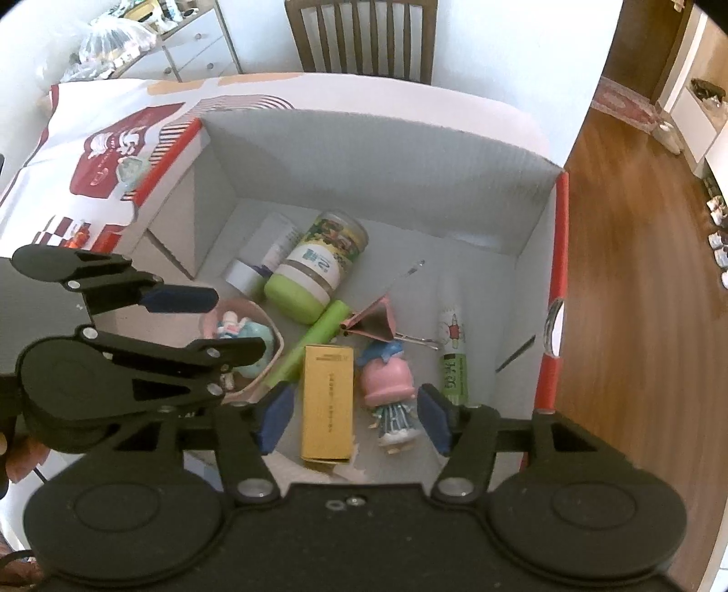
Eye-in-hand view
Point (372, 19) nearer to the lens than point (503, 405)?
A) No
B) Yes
A) No
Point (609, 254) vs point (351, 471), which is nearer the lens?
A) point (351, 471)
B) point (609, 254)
A) point (351, 471)
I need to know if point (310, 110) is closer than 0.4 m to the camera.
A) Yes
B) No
A) Yes
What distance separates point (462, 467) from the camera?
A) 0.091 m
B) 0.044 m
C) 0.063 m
C) 0.063 m
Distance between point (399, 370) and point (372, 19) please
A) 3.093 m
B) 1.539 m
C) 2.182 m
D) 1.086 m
D) 1.086 m
